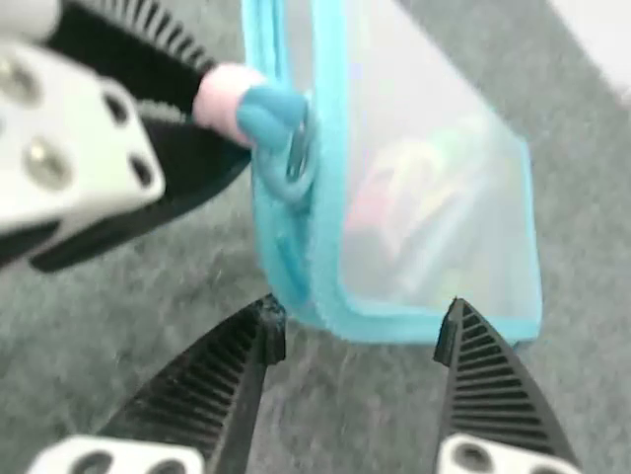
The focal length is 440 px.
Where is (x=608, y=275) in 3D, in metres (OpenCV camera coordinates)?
(0.188, 0.025, 0.297)

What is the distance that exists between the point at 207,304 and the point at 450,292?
12.2 centimetres

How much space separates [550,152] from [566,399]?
16.6 centimetres

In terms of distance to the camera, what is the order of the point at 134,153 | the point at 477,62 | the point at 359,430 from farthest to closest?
1. the point at 477,62
2. the point at 359,430
3. the point at 134,153

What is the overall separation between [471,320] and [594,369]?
20.6 centimetres

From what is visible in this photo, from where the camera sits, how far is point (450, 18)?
0.330 m

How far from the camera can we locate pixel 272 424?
0.201 metres

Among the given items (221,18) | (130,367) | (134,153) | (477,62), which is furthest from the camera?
(477,62)

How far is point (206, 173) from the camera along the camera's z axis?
9.3 cm

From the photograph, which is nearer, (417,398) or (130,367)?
(130,367)

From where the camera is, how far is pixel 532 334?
0.257 meters

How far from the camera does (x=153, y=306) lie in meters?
0.201

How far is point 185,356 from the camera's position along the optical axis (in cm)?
10.2

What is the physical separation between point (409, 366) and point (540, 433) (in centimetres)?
15.7

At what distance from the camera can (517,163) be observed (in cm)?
29.8

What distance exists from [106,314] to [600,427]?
0.893 ft

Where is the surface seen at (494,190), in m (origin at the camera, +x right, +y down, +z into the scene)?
(0.105, -0.029, 0.276)

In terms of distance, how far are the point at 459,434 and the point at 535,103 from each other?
0.313 m

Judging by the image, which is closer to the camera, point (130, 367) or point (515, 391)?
point (515, 391)

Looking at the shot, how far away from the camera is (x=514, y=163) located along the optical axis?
295mm

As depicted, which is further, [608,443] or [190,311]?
[608,443]

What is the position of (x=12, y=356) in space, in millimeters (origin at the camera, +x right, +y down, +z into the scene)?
(-126, 48, 179)

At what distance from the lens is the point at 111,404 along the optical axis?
184 millimetres
